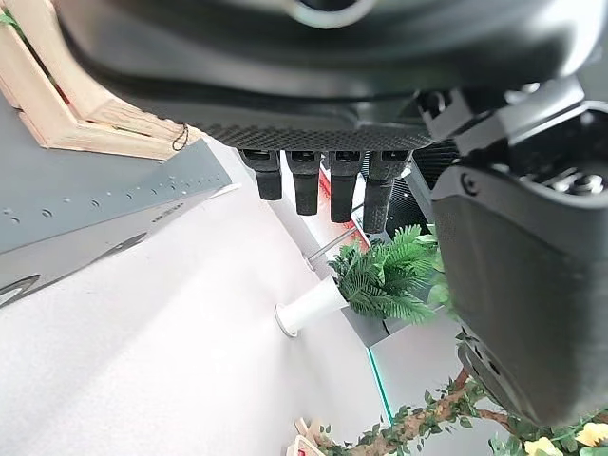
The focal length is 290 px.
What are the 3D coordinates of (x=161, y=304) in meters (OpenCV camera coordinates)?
(-0.564, 0.240, 1.037)

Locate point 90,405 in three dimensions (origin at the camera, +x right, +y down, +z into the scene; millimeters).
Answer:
(-527, 387, 660)

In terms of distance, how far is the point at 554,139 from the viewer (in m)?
0.05

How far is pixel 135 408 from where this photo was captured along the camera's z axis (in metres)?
0.75

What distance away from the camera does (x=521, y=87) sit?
0.05 metres

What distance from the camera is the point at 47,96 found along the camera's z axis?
408 mm

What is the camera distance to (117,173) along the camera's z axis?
54.8cm

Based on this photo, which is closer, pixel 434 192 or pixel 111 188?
pixel 434 192

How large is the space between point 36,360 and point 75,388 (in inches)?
4.03

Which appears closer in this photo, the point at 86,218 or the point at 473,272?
the point at 473,272

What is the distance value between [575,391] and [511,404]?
0.02 metres

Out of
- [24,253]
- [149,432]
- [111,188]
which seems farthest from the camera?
[149,432]

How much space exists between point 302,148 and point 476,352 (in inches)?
3.17

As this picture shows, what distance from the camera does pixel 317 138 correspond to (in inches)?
2.94

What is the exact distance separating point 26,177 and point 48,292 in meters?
0.50

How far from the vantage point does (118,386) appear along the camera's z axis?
74.1 centimetres

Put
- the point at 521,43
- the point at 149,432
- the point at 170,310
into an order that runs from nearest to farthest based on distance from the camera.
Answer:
the point at 521,43 → the point at 149,432 → the point at 170,310

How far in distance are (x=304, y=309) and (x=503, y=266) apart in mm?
1758

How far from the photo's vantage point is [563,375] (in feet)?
0.20

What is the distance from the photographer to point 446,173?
66 millimetres

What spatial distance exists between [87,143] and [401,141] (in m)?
0.57

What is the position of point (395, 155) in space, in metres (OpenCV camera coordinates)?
(0.034, -0.037, 0.129)

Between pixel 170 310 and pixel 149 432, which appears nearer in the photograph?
pixel 149 432
